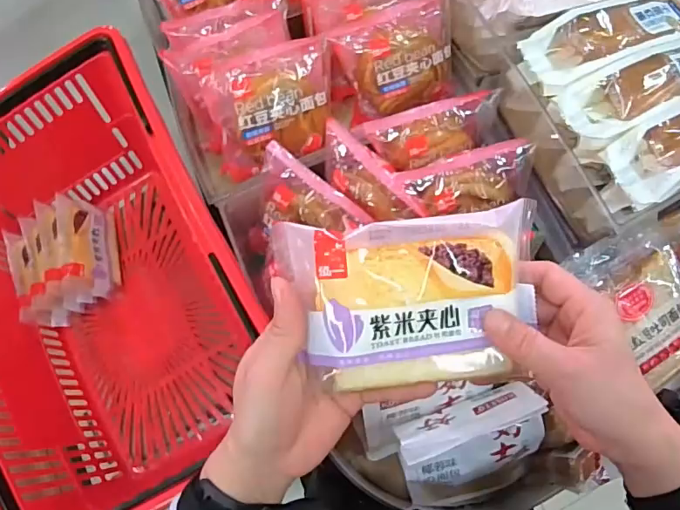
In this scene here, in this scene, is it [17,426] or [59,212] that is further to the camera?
[59,212]

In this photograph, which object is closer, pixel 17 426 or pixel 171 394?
pixel 17 426

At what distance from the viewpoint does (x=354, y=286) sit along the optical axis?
28.2 centimetres

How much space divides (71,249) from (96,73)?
21.5 centimetres

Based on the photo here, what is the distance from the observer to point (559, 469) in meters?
0.405

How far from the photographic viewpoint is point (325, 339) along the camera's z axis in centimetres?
29.0

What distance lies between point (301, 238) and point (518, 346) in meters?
0.130

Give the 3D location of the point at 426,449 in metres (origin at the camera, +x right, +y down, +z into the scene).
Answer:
(0.061, 0.142, 0.370)

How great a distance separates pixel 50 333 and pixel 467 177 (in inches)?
21.95

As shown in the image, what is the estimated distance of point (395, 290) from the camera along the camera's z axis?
28.2 cm

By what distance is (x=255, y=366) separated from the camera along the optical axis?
0.919ft

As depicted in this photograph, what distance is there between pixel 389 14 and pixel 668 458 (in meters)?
0.441

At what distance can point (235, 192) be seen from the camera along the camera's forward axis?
0.533m

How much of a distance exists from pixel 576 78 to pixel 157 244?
553 millimetres

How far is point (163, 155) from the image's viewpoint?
1.559 ft

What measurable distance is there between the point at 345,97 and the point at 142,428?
0.475 m

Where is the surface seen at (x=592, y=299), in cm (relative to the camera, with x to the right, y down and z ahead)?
(14.1, 2.5, 27.6)

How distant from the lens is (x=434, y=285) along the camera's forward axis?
286 mm

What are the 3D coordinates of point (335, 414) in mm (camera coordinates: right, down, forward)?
(-4, 96, 314)

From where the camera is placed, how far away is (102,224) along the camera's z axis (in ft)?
2.212
